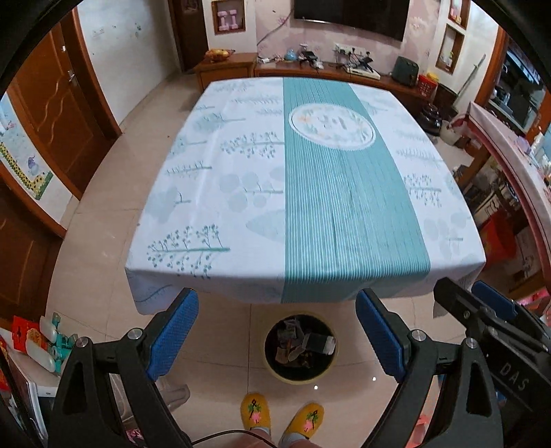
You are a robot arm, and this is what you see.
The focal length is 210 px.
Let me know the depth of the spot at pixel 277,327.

Looks like 66.7 cm.

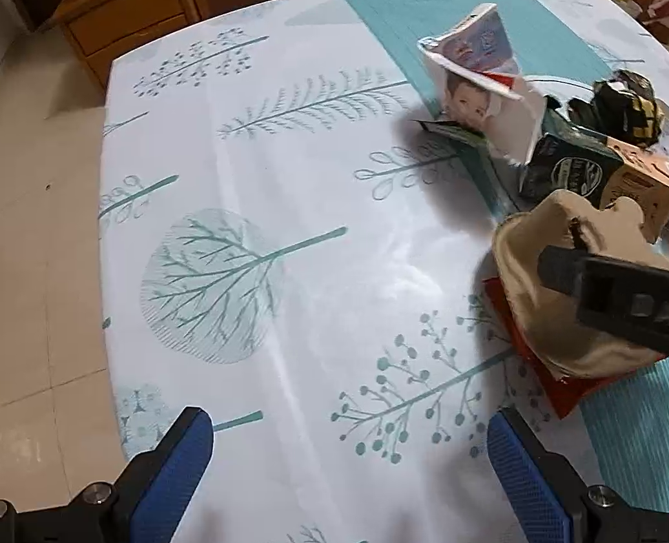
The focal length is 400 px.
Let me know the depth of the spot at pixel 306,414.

Looks like 18.4 cm.

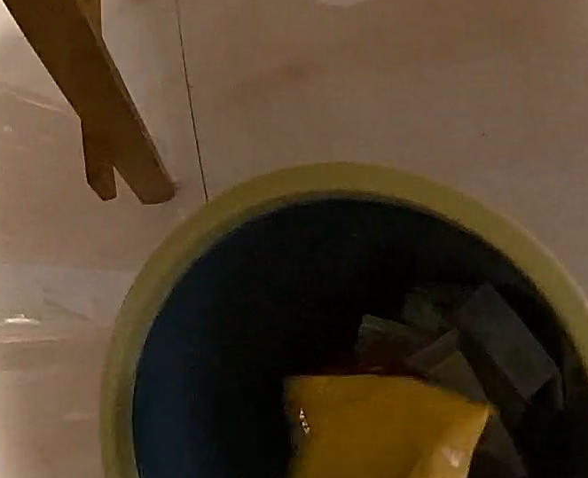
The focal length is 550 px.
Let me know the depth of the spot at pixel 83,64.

Looks like 29.6 cm.

